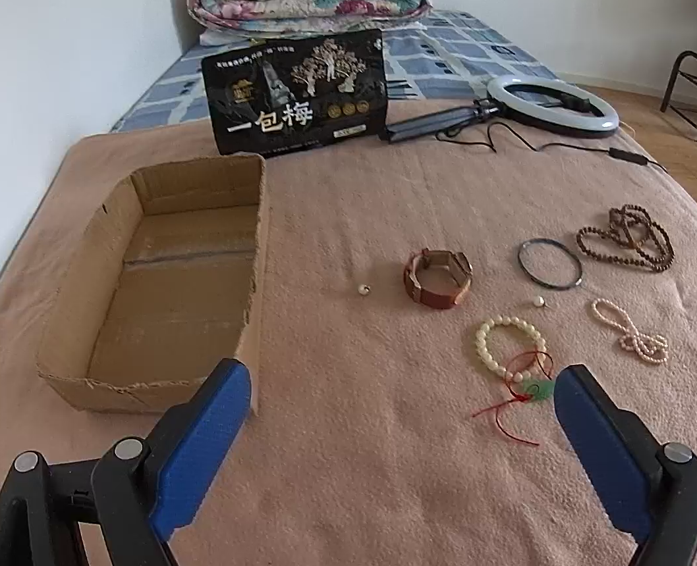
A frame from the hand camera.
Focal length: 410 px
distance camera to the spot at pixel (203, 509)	0.232 meters
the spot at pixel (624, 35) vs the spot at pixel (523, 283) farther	the spot at pixel (624, 35)
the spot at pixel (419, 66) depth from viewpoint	0.807 meters
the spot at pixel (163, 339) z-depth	0.317 meters
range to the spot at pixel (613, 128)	0.543 meters
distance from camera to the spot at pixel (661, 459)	0.059 meters
